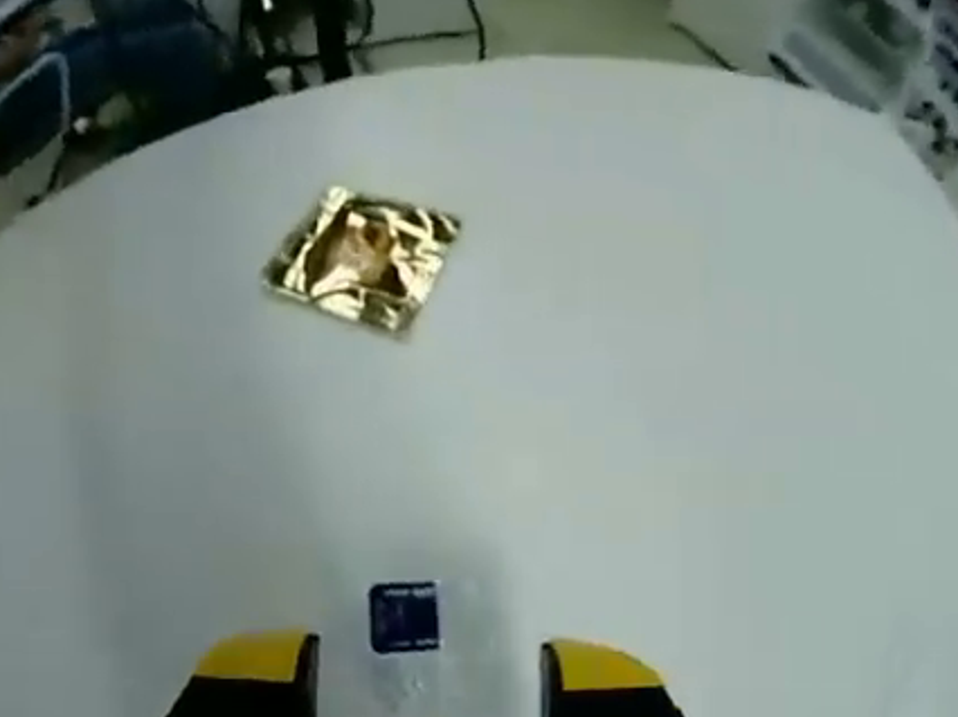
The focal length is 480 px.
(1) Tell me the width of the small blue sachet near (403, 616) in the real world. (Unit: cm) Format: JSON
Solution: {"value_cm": 2.1}
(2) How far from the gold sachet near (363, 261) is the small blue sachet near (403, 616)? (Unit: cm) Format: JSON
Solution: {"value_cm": 13.0}
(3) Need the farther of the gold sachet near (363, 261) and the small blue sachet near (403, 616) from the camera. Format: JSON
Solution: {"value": "gold sachet"}
